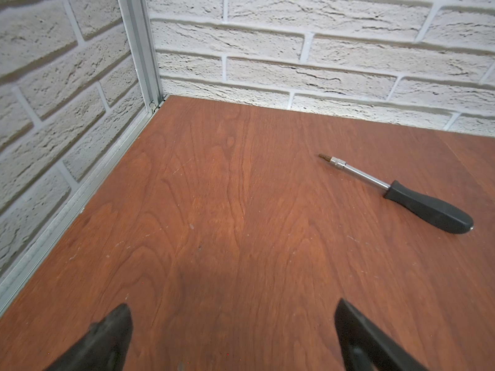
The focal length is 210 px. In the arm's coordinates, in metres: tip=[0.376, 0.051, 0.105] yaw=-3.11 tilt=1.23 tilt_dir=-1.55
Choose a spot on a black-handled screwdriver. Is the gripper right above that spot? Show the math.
Black-handled screwdriver: pixel (424, 209)
Where the gripper would land: (230, 349)
Error right in the picture: about 0.230 m
Error up in the picture: about 0.129 m
Picture right, in the arm's axes = (cos(yaw), sin(yaw)) = (cos(-3.11), sin(-3.11)) = (-1.000, -0.032)
Picture up, in the arm's axes = (-sin(yaw), cos(yaw)) = (0.032, -1.000)
Move = error right * picture right + error up * picture up = 0.230 * (-1.000, -0.032) + 0.129 * (0.032, -1.000) = (-0.226, -0.136) m
Target = tip + move = (0.376, 0.051) + (-0.226, -0.136) = (0.150, -0.085) m
Length of the move = sqrt((-0.226)^2 + (-0.136)^2) = 0.264 m
Lined up (within 0.02 m)? 0.264 >= 0.02, so no
